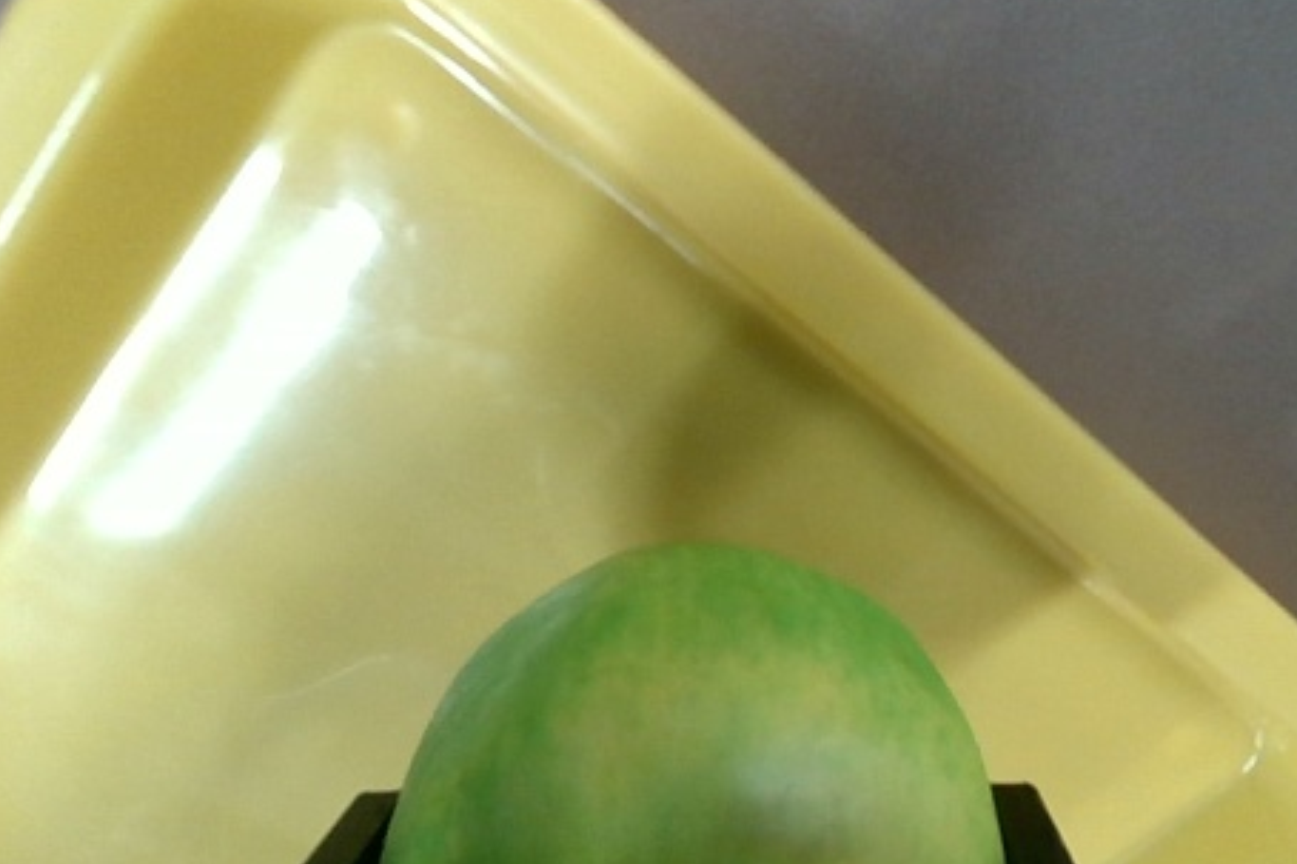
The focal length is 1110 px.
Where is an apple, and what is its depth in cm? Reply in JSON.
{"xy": [696, 831], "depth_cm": 11.2}
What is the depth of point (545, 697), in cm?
12.1
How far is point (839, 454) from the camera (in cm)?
18.6
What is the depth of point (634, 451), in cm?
18.6
